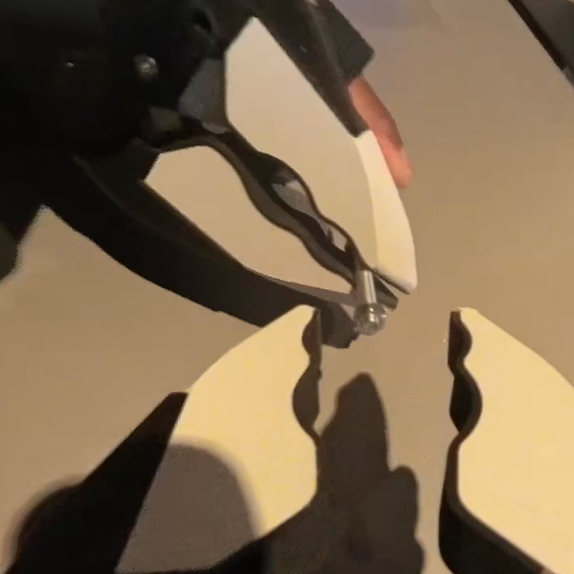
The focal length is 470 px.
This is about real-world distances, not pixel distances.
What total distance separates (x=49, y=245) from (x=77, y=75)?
8.8 centimetres

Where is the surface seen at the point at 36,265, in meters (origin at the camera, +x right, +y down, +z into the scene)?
(-0.098, -0.007, 0.219)

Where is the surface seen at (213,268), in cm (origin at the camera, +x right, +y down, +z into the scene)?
(-3.1, -0.7, 23.0)

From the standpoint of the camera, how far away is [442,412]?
19.7 cm

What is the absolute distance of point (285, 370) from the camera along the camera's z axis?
0.322 ft

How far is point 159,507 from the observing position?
71mm

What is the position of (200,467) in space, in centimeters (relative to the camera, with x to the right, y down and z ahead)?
(-1.3, 2.9, 7.7)

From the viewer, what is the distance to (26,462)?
17.1cm

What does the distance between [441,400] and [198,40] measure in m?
0.160

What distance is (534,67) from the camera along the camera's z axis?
411 millimetres

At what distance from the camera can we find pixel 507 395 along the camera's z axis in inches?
3.24

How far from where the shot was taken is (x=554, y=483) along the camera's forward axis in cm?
6.3

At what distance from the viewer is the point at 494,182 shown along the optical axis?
0.993 feet

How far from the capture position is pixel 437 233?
0.266m
